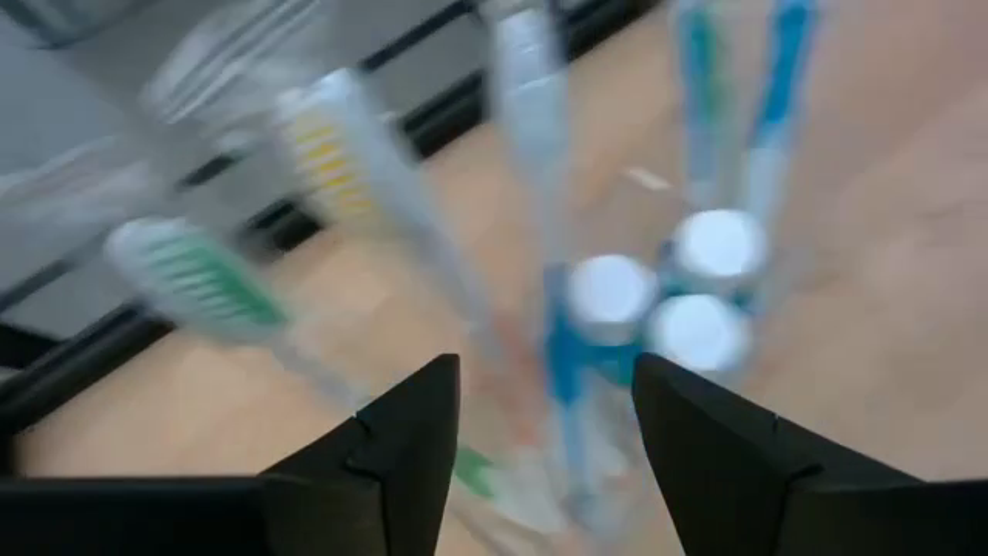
Estimate the straight-line distance from the gripper tips to the white cap at (x=612, y=286). (Unit: m)
0.043 metres
